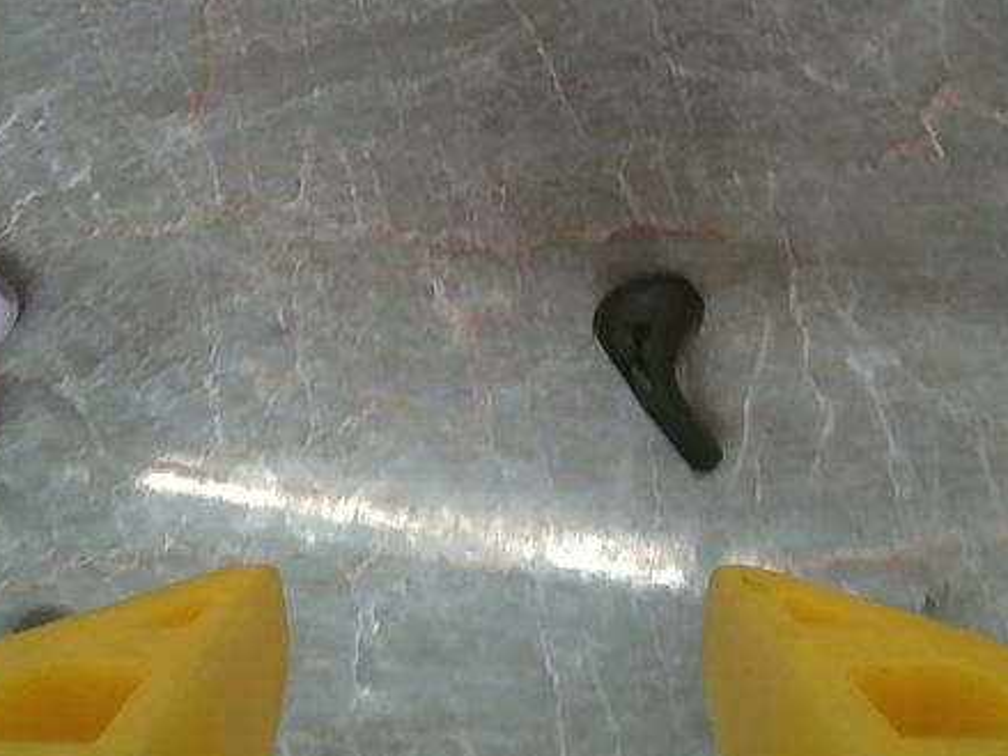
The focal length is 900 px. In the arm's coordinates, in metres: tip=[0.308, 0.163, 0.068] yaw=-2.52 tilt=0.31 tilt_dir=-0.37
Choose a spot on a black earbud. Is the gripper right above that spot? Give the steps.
Black earbud: at (655, 357)
Spot straight below the gripper: (550, 427)
Gap right in the image ≈ 0.015 m
Gap up in the image ≈ 0.015 m
Image right, in the arm's axes = (cos(yaw), sin(yaw)) = (cos(-2.52), sin(-2.52)) = (-0.813, -0.582)
Image up, in the arm's axes = (-sin(yaw), cos(yaw)) = (0.582, -0.813)
Move = gap right × image right + gap up × image up = 0.015 × (-0.813, -0.582) + 0.015 × (0.582, -0.813) = (-0.003, -0.021) m
New position = tip + move = (0.308, 0.163) + (-0.003, -0.021) = (0.305, 0.142) m
Distance to move = √((-0.003)² + (-0.021)²) = 0.021 m
Lined up (within 0.02 m)? 0.021 ≥ 0.02, so no
